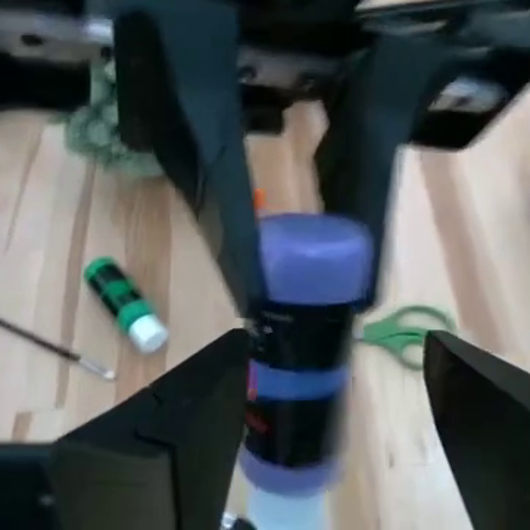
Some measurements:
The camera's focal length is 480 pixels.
Is the target, the small paint bottle, left or right of where the fingers are?

left

Looking down the gripper's axis, how far ahead of the tips is the small paint bottle in metres? Just the number.

0.269

